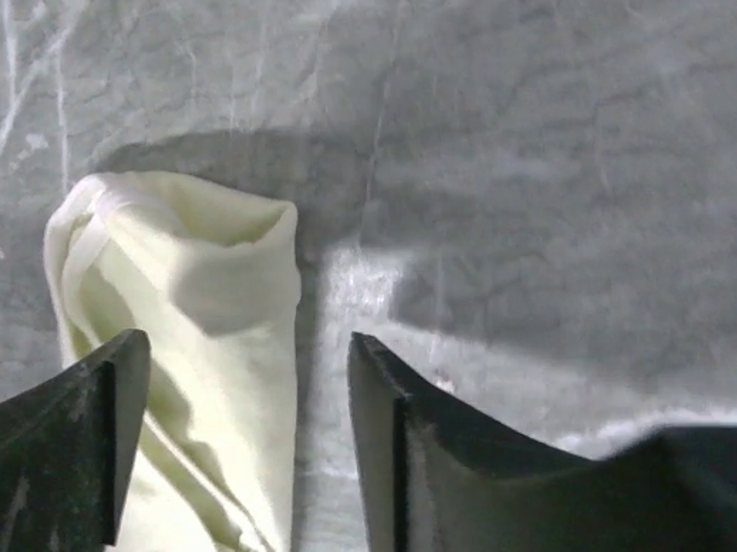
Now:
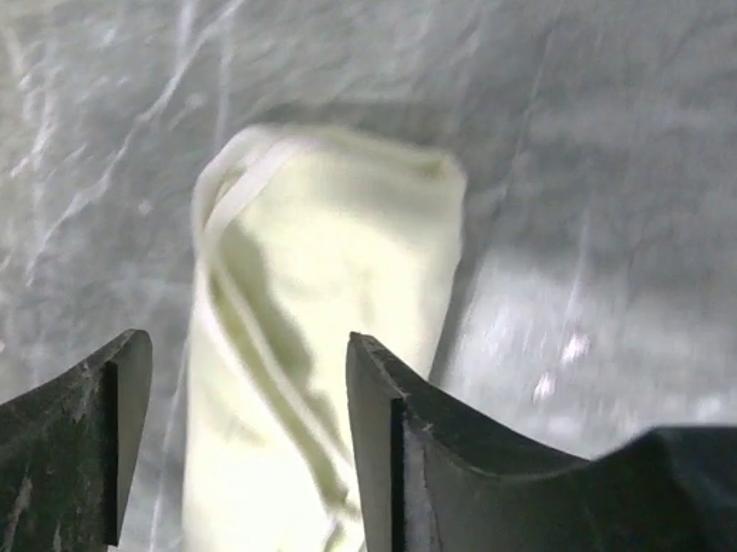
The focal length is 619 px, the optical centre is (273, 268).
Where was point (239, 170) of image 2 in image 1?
[88, 217]
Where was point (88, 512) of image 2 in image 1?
on the gripper
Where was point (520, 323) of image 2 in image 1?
hidden
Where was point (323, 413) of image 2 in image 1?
[203, 461]
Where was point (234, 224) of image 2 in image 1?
[90, 273]
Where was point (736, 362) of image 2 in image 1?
[588, 400]
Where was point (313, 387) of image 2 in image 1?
[192, 436]
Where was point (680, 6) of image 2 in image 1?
[510, 54]
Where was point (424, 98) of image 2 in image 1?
[269, 143]
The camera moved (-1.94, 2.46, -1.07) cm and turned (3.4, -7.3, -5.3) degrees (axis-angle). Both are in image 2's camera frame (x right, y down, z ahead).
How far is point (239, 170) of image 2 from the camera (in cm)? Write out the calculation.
In image 1: (88, 217)
Lens distortion: small
Corrected for the turn = (88, 217) rotated by (-3.4, 7.3, 5.3) degrees = (175, 242)
Disparity in y = 242 − 170 = 72 px
Pixels from centre = 242 − 268 = -26 px
Depth = (focal length × move down − pixels from centre × move ahead) / disparity = (619 × 2.46 − (-26) × (-1.07)) / 72 = (1522.74 − 27.82) / 72 = 1494.92 / 72 = 20.8 cm
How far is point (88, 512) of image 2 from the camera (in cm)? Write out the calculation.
In image 1: it moves with the camera, so can't triangulate
Depth by eye ≈ 10.4 cm
